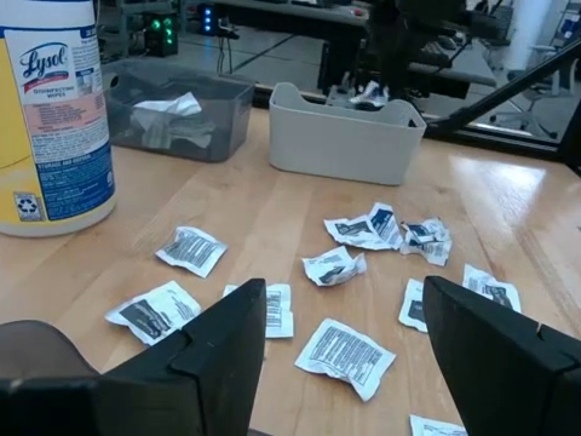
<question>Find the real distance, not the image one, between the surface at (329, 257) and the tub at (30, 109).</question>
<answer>253 mm</answer>
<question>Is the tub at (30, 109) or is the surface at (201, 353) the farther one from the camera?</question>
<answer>the tub at (30, 109)</answer>
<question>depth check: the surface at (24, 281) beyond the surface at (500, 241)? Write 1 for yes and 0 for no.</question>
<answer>0</answer>
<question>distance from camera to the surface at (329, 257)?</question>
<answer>349 mm</answer>
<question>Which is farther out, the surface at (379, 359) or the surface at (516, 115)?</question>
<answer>the surface at (516, 115)</answer>
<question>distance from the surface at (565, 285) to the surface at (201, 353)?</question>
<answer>404 mm</answer>
